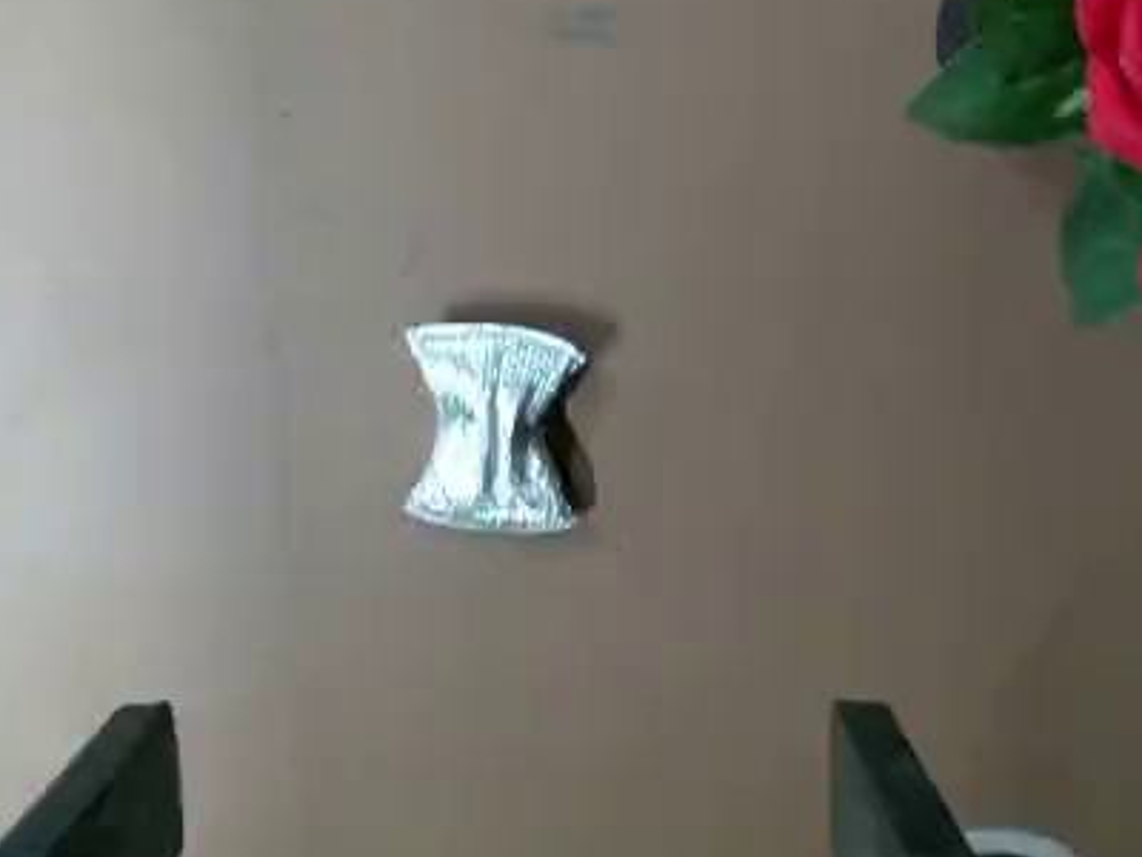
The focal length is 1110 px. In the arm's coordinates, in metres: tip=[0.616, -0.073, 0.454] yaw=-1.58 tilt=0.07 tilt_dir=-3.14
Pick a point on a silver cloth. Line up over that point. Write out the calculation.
Silver cloth: at (498, 378)
Going straight down, the gripper lands at: (560, 278)
Offset right in the picture ≈ -0.033 m
Offset up in the picture ≈ -0.049 m
Picture right, in the arm's axes = (cos(yaw), sin(yaw)) = (cos(-1.58), sin(-1.58)) = (-0.009, -1.000)
Picture up, in the arm's axes = (-sin(yaw), cos(yaw)) = (1.000, -0.009)
Move = offset right * picture right + offset up * picture up = -0.033 * (-0.009, -1.000) + (-0.049) * (1.000, -0.009) = (-0.049, 0.033) m
Goal = tip + move = (0.616, -0.073) + (-0.049, 0.033) = (0.567, -0.040) m
Length of the move = sqrt((-0.049)^2 + 0.033^2) = 0.059 m
Lined up before moving (within 0.02 m)? 0.059 >= 0.02, so no
